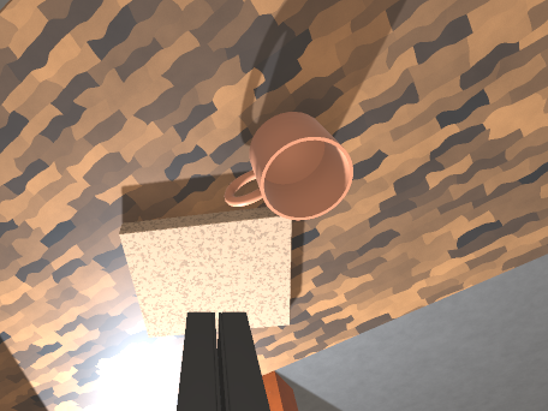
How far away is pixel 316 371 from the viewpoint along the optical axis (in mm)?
2048

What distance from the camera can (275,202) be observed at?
376 mm

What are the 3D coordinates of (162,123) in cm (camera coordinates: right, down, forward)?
(-11.8, -8.5, 36.8)

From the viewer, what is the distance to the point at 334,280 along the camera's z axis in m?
0.521

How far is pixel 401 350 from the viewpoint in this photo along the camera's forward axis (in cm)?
206.0

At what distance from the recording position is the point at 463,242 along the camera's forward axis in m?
0.526

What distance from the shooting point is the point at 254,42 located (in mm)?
353

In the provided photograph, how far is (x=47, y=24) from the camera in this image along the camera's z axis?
30.2 cm

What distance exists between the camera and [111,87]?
0.340m

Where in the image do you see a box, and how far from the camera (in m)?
[210,267], 0.441 m

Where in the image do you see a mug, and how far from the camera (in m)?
[297,170], 0.423 m

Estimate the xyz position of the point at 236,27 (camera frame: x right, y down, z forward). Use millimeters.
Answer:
(-39, -161, 343)

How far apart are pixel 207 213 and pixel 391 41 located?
24.6 centimetres
